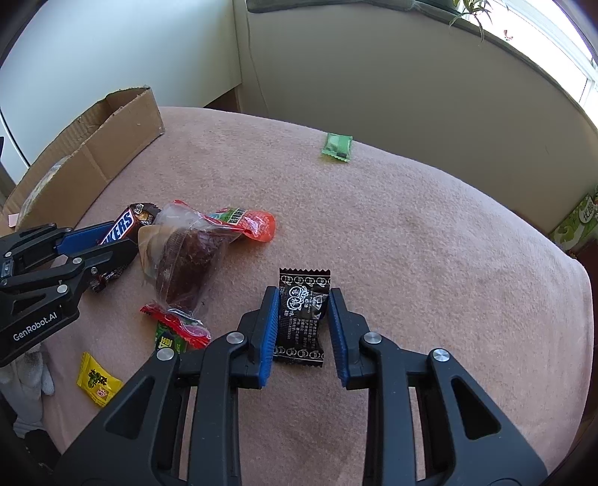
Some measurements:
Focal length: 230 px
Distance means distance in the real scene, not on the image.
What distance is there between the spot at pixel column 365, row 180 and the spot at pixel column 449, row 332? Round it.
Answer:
Roughly 13 cm
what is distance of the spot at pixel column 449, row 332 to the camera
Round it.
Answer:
Roughly 11 cm
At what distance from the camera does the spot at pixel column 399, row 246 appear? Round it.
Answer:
Roughly 14 cm
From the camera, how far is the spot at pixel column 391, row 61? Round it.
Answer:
Roughly 38 cm
